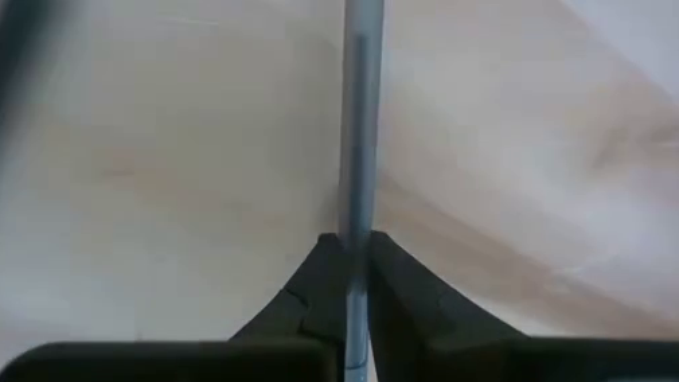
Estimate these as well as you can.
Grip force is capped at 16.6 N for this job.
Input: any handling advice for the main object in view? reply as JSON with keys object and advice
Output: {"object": "thin grey rod", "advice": "use a light, centred grip and move slowly so it doesn't slip or tilt"}
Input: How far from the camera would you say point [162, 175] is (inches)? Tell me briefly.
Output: Approximately 4.0 in.
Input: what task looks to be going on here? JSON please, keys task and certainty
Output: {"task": "picking up or moving a slender stick-like item", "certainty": "medium, the end goal isn't visible"}
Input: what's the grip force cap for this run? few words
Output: 16.6 N max
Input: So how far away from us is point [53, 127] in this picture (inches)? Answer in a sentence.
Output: I'd estimate 3.5 in.
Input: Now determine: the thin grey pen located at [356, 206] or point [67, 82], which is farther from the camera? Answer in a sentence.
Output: The thin grey pen located at [356, 206] is further away.
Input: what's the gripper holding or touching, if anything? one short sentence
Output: It looks to be holding a thin grey, pen-like rod between its two black fingers.
